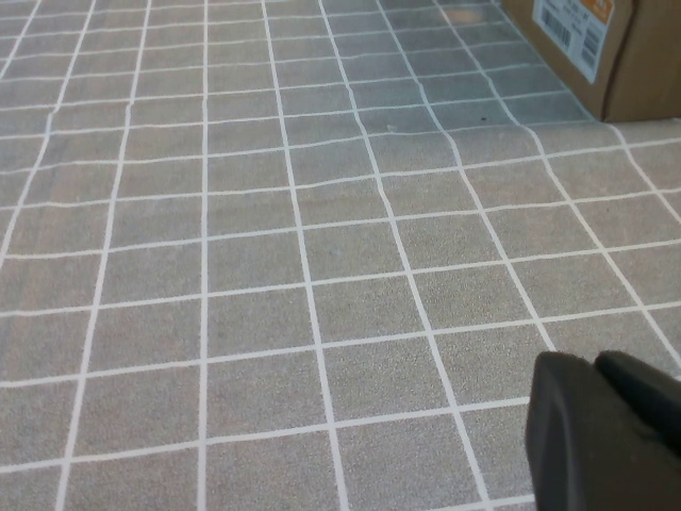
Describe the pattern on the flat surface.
A grid of white lines
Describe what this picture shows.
A grey-brown surface with white grid lines stretches away from the camera, with part of a brown box bearing a printed label at the top right and dark gripper parts at the bottom right.
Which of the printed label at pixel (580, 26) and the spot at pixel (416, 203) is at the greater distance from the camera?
printed label at pixel (580, 26)
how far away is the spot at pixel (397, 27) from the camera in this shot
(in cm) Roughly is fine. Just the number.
51
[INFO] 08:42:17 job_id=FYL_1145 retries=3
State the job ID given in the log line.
The job ID is FYL_1145.
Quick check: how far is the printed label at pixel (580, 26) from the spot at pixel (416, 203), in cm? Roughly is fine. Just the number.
17
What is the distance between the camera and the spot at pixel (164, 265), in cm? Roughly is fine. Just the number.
31
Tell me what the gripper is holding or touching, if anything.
The gripper doesn't appear to be holding anything.
